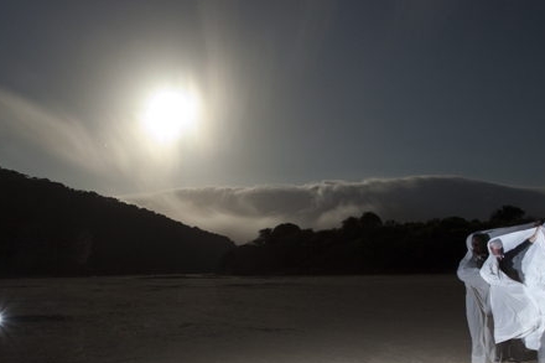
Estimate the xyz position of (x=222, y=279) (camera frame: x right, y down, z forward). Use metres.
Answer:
(-2.78, 5.42, 25.71)

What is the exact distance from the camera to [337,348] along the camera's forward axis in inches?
307

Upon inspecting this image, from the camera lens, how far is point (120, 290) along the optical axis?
1615 cm

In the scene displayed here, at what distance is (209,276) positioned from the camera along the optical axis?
2915cm

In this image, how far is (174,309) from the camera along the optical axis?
1210 cm

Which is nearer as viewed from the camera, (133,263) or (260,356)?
(260,356)

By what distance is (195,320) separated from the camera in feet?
34.5

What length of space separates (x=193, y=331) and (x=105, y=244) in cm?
3457

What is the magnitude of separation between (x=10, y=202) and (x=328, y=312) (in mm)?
35000

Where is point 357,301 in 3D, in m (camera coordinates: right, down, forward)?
(2.52, 3.69, 14.40)

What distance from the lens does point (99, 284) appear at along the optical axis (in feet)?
61.1

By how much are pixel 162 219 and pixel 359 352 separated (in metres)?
42.1

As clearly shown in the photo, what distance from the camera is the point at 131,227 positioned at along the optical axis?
44.4m

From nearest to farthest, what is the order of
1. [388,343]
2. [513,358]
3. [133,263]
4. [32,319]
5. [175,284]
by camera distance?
1. [513,358]
2. [388,343]
3. [32,319]
4. [175,284]
5. [133,263]

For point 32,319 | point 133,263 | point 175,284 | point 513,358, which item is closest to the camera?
point 513,358

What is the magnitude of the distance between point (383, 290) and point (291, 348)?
1084 cm

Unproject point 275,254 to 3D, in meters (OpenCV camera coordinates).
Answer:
(0.14, 5.71, 36.30)

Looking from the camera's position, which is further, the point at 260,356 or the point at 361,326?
the point at 361,326

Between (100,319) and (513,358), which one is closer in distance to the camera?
(513,358)

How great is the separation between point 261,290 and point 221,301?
3.60 m

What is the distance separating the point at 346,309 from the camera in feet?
42.0

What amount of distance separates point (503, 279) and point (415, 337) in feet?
10.0

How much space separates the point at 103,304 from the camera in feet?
41.0
